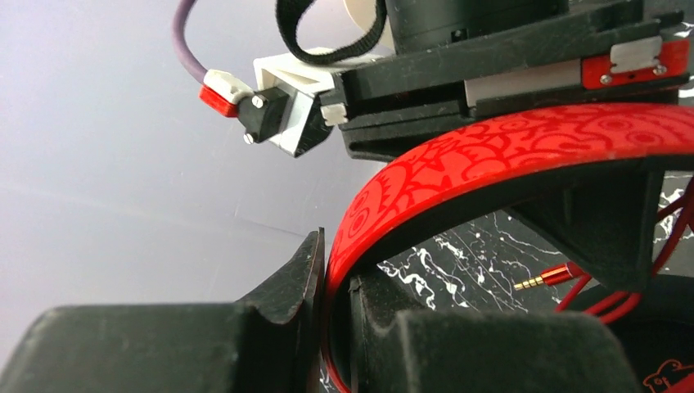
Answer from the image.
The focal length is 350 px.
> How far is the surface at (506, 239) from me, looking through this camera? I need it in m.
about 0.423 m
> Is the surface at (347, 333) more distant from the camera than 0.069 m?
yep
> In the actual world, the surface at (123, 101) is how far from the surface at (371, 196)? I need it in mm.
about 560 mm
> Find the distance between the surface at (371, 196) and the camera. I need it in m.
about 0.098 m
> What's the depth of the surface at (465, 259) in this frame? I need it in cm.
about 46.8 cm
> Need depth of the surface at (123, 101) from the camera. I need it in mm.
about 523 mm
